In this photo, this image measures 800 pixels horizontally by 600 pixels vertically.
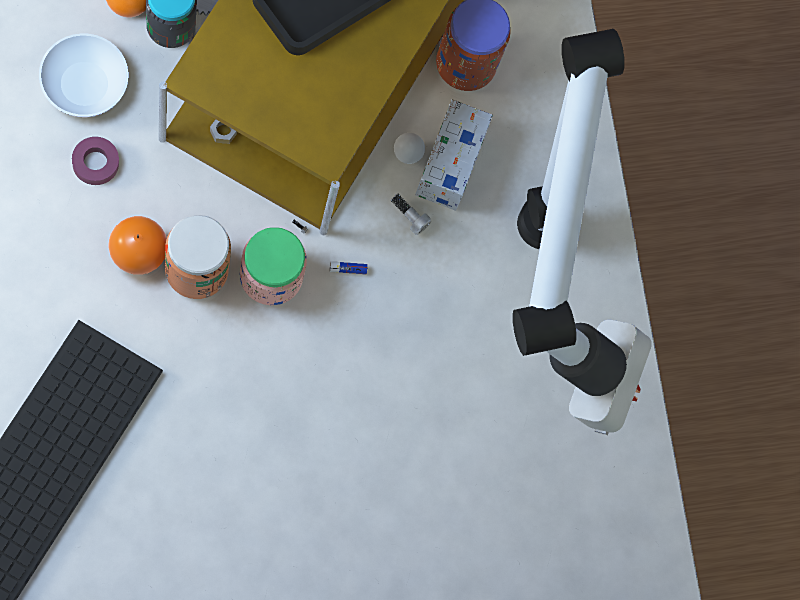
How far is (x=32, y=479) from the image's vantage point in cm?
281.9

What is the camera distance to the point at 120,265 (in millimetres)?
2876

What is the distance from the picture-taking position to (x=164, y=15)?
9.538 feet

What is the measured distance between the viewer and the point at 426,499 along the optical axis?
2.882 m

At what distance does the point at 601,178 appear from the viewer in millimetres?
3029

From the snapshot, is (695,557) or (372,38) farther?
(695,557)

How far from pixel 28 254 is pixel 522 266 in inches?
26.22

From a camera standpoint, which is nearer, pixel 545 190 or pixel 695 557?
pixel 545 190

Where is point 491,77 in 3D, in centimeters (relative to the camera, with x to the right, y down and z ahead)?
(12.7, -30.8, 302.3)

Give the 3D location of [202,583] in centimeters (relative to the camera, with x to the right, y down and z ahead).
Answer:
(-25.5, 36.6, 282.1)

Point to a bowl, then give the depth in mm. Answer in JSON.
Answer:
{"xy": [83, 75], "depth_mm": 2982}

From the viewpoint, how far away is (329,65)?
2.810 meters

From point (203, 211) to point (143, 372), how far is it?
24.2 cm

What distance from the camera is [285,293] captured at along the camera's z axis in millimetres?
2879

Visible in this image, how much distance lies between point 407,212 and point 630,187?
3.085 feet

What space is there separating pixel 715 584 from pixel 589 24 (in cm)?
105.8

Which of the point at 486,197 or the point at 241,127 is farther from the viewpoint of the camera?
the point at 486,197

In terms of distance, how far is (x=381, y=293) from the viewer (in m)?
2.950

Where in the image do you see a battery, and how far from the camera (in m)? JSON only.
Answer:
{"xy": [348, 267], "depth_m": 2.940}
